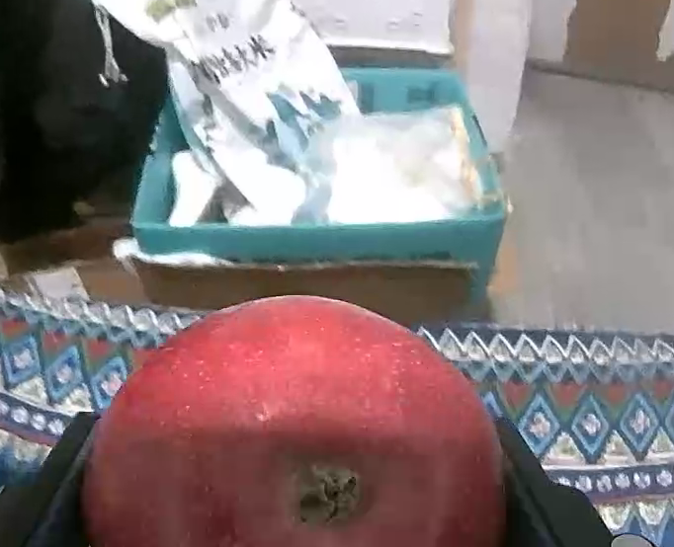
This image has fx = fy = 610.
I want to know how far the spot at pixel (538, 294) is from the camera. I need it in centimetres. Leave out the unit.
97.4
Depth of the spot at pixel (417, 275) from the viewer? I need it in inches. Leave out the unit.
22.9
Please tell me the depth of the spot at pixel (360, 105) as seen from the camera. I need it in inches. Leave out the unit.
28.5
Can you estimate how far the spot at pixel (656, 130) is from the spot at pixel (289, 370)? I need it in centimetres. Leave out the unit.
156.8
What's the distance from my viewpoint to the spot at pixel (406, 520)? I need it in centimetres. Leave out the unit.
7.3
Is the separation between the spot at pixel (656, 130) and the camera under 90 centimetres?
No
